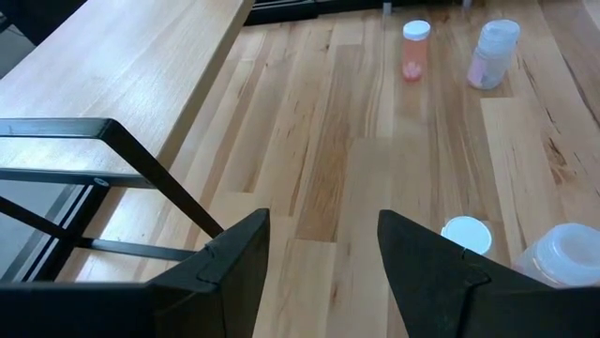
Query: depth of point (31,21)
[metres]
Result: Roughly 2.316 m from the viewpoint.
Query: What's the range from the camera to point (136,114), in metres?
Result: It's roughly 0.179 m from the lens.
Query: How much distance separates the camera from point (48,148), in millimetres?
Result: Looks like 177 mm.
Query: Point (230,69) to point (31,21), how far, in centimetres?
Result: Straight line: 290.0 cm.
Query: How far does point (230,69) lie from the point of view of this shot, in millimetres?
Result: Depth: 446 mm.
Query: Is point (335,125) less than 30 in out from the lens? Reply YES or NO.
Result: YES
